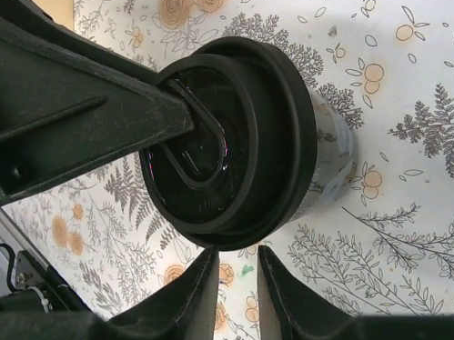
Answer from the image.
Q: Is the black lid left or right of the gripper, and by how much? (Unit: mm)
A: left by 3 mm
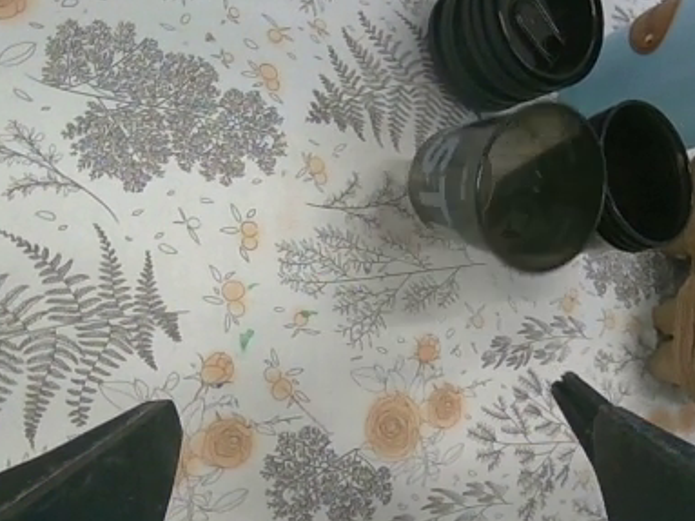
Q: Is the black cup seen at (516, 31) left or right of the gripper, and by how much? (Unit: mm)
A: right by 77 mm
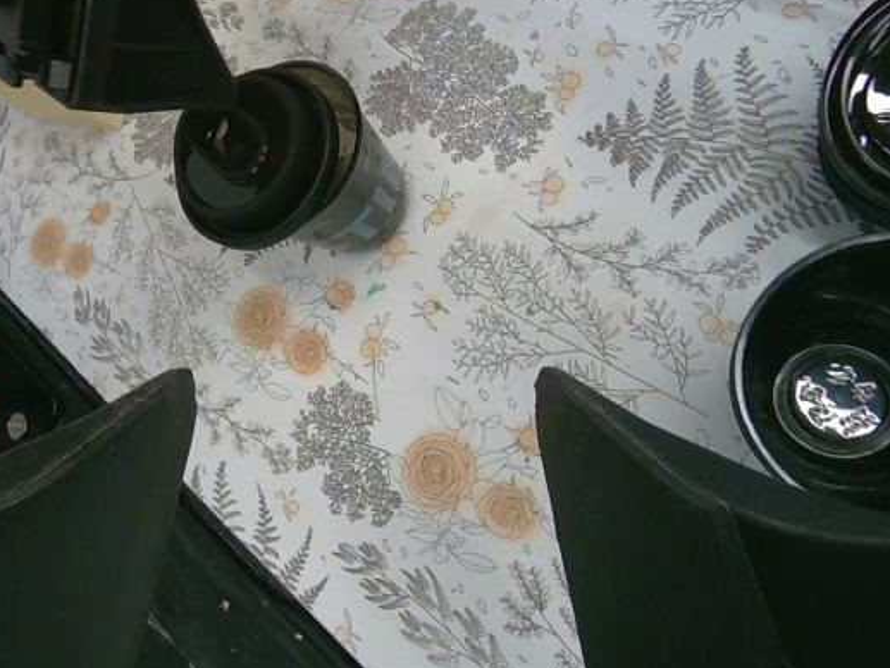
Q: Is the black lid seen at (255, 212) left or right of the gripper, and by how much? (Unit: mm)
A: left by 51 mm
